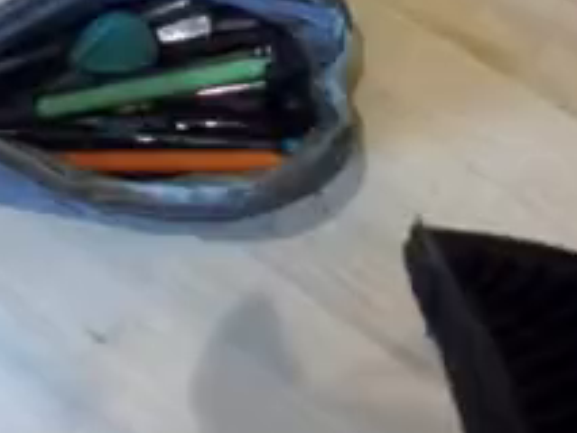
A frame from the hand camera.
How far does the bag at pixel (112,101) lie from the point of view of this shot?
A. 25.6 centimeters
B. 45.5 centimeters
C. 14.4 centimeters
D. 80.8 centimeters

B.

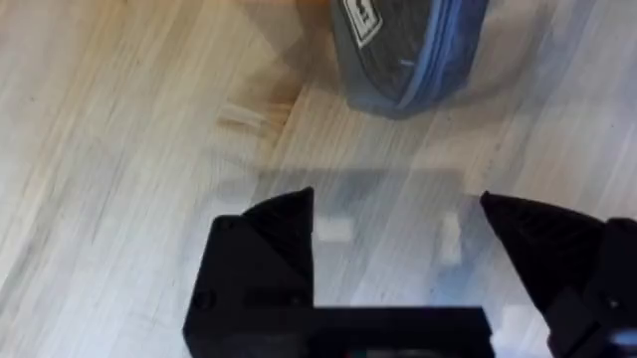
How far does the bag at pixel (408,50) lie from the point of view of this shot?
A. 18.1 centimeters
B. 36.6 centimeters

A.

